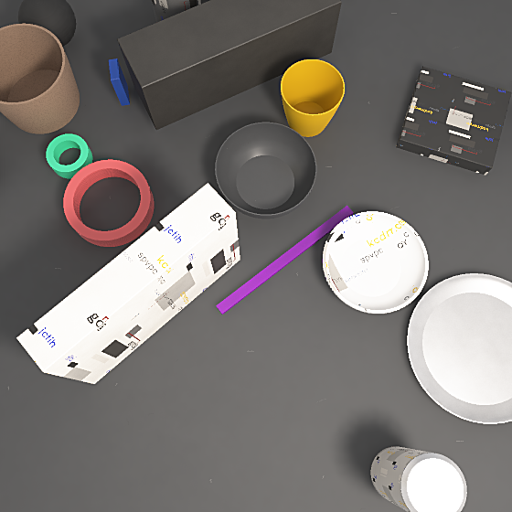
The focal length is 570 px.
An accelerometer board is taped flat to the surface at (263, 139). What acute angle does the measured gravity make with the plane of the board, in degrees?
35
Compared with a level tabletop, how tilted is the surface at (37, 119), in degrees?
84
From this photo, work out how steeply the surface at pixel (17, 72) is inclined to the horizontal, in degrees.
83
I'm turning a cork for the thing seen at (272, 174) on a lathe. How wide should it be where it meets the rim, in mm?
111
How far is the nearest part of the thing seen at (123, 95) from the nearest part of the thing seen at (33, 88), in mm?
44
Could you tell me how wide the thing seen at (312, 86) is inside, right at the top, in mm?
68
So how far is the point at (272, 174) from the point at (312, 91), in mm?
112
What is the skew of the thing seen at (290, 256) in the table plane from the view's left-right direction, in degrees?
38
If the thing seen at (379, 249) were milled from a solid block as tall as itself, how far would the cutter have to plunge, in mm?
26
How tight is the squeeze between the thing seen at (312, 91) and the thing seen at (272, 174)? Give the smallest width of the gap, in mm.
10
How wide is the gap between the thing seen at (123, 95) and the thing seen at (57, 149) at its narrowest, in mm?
66
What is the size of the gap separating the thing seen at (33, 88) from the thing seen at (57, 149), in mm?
18
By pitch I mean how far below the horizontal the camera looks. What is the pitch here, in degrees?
74
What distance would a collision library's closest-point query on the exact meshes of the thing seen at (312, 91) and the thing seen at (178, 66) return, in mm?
33
